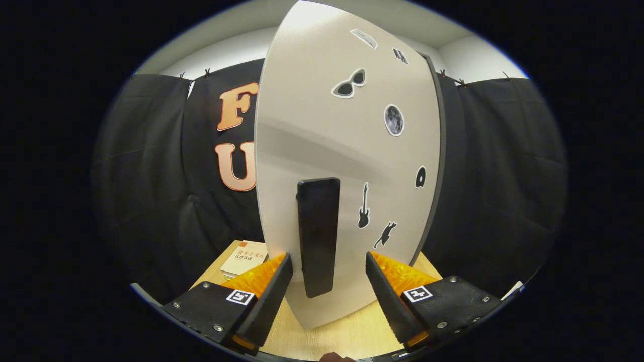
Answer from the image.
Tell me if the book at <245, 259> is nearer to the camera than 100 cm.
Yep
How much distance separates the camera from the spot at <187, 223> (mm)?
The depth is 718 mm.
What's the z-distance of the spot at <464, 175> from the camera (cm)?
Maybe 72.5 cm.
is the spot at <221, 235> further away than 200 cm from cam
Nope
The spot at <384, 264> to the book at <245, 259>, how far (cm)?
~62.8 cm
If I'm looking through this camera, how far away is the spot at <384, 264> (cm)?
Estimated at 11.9 cm.
